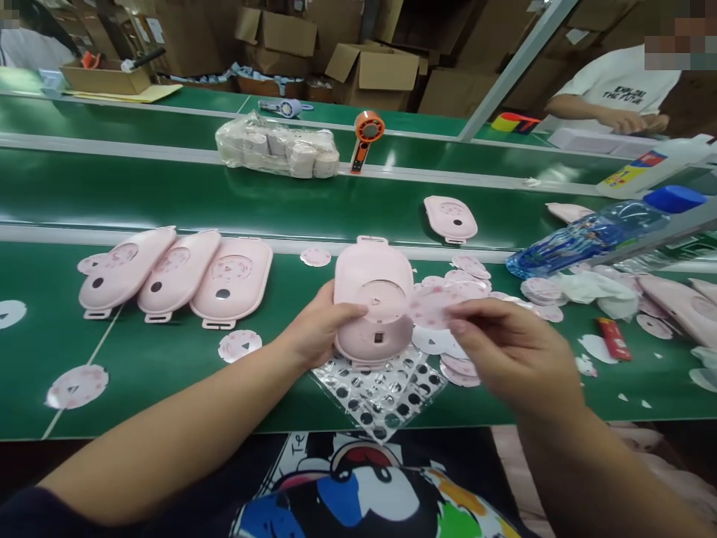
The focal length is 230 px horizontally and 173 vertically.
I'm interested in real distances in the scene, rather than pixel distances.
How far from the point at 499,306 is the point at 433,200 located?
17.02 inches

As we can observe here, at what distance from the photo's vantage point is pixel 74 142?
0.393 meters

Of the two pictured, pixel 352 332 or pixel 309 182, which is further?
pixel 309 182

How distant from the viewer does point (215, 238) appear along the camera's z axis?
0.315m

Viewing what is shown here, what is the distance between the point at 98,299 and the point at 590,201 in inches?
48.49

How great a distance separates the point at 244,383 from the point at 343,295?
0.450 ft

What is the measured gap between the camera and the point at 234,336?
27.6 cm

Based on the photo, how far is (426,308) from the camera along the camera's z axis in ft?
0.697

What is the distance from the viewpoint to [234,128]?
44.8 cm

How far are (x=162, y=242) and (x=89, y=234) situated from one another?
16.5 cm

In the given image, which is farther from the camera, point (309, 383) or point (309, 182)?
point (309, 182)

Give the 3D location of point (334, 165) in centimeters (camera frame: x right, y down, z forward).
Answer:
(-5.9, -30.9, 52.9)

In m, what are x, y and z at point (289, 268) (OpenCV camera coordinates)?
(-0.112, -0.001, 0.362)

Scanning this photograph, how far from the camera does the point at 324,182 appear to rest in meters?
0.582

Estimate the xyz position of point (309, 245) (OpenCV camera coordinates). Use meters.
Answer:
(-0.088, -0.055, 0.403)

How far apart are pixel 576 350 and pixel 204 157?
82.9 centimetres

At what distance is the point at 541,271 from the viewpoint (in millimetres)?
444

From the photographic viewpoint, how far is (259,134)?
48.0cm

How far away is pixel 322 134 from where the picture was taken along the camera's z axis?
53.3cm

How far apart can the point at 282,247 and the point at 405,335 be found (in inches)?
10.26
